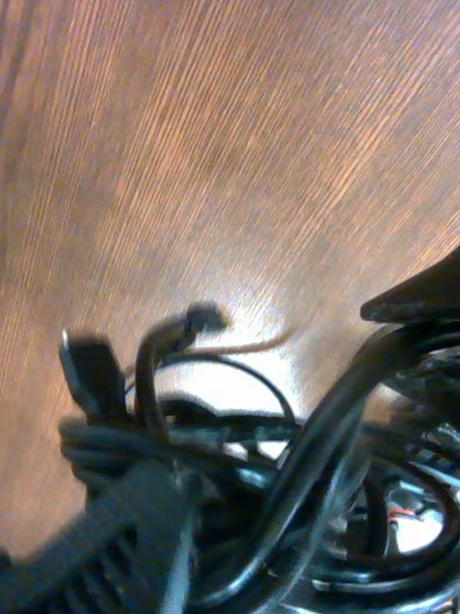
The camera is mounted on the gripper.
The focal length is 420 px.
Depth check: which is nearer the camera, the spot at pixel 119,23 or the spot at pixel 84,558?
The spot at pixel 84,558.
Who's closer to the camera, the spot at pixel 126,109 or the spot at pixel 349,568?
The spot at pixel 349,568.
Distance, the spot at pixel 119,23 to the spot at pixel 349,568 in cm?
23.2 cm.
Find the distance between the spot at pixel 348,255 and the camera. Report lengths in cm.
25.2 cm.
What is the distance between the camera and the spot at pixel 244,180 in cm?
23.2 cm.
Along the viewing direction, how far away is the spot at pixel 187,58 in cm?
20.3 cm.
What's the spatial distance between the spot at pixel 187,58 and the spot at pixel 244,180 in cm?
6.3 cm.
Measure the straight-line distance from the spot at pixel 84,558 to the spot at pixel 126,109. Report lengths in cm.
20.6 cm.
